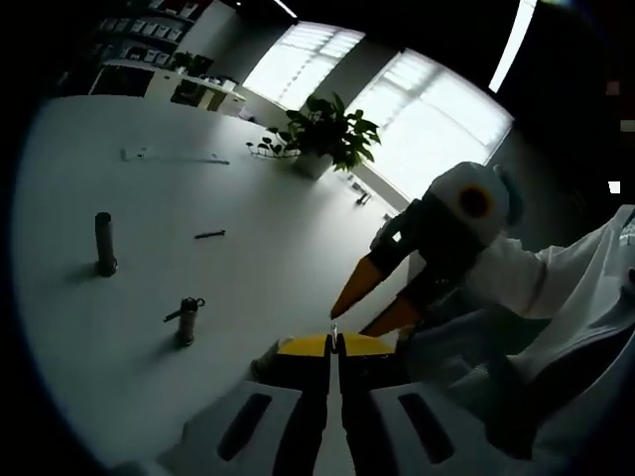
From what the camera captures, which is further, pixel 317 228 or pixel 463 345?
pixel 317 228

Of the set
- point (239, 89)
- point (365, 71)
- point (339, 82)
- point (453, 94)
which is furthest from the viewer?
point (239, 89)

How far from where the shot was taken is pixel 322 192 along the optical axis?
78.7cm

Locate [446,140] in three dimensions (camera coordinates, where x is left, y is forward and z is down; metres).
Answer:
(-1.361, 1.982, -1.191)

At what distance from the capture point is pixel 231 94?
88.34 inches

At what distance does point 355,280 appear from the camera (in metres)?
0.15

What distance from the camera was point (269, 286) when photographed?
27.7 cm

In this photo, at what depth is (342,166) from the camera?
0.95 metres

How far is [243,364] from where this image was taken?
17.0 cm

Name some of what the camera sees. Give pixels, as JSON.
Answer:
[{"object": "cotter pin", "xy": [334, 331]}]

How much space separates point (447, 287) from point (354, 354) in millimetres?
111

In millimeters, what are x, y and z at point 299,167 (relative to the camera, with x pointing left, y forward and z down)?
(132, 826, -310)

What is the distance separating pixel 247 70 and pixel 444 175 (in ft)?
15.32

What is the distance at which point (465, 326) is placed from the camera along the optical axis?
28.0 centimetres

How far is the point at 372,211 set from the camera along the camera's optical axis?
43.85 inches

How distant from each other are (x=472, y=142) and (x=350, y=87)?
5.604 feet

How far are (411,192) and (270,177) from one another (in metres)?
2.08

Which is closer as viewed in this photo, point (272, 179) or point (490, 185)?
point (490, 185)
